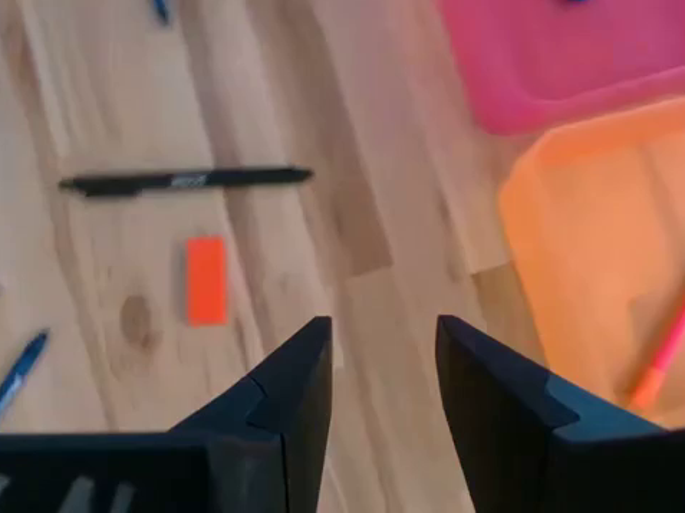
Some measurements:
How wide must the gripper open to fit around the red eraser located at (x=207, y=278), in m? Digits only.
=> 0.024
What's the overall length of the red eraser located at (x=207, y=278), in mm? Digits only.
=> 53
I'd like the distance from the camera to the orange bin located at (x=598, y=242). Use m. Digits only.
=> 0.299
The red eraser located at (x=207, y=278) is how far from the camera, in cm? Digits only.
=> 27.6
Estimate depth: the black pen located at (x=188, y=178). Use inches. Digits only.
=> 11.0
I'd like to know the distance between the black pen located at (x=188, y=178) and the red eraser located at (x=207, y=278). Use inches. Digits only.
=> 2.4
